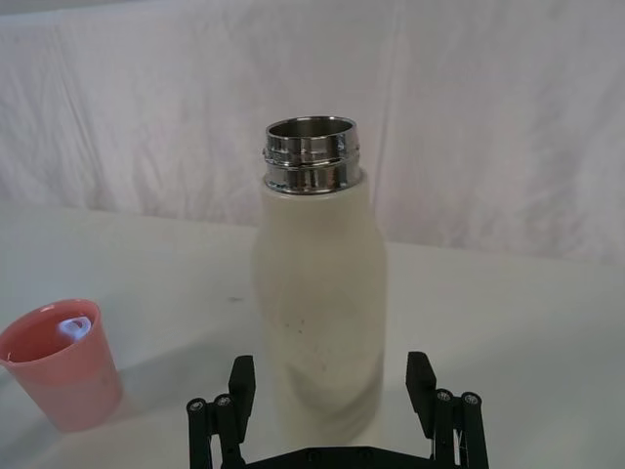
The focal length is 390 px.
From the lens, the cup lid located at (60, 361) is about 25.3 centimeters away.
Depth comparison of the surface at (572, 195) and the surface at (146, 144): the farther is the surface at (146, 144).
The surface at (423, 190) appears at a camera distance of 53.0 centimeters.
The surface at (505, 191) lies at roughly 49.9 centimeters from the camera.
